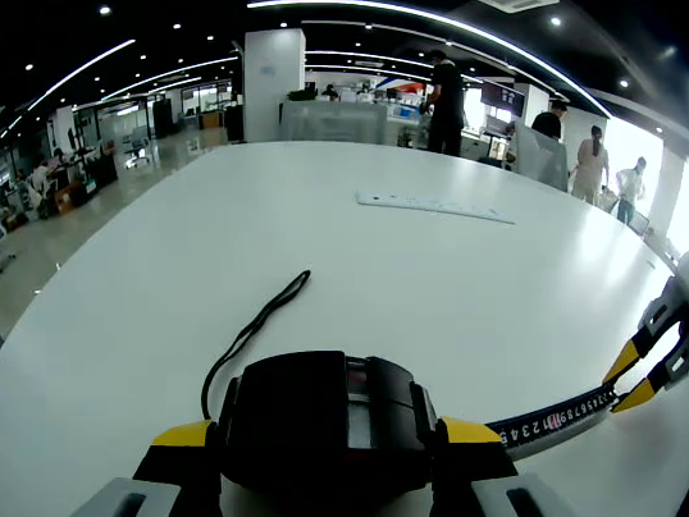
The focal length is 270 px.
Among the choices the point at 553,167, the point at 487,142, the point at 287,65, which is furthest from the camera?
the point at 287,65

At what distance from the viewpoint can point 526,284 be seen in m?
0.27

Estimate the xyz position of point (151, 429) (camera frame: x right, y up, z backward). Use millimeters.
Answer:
(-120, -102, -112)

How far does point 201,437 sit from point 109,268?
0.966 ft

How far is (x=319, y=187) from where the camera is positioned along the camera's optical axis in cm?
45.6

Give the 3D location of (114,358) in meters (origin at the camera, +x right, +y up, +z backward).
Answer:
(-0.182, -0.073, -0.146)

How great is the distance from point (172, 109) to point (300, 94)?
340.5cm

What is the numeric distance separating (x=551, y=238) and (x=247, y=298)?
0.51m

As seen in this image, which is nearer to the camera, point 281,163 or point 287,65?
point 281,163

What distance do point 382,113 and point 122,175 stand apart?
462.1 centimetres

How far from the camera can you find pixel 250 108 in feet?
14.39

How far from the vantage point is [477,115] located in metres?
3.92

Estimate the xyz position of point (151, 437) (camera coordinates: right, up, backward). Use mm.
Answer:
(-119, -105, -107)

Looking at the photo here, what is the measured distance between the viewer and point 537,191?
2.368ft

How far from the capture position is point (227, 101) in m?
4.67

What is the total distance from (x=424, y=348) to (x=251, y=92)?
5515mm

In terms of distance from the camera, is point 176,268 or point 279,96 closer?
point 176,268

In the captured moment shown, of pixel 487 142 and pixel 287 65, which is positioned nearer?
pixel 487 142

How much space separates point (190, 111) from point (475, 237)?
641.9 centimetres

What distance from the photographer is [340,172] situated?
542mm

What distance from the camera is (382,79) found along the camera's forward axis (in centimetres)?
513.8

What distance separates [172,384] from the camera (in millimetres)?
142

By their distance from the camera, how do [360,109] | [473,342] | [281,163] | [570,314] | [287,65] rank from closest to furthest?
1. [473,342]
2. [570,314]
3. [281,163]
4. [360,109]
5. [287,65]
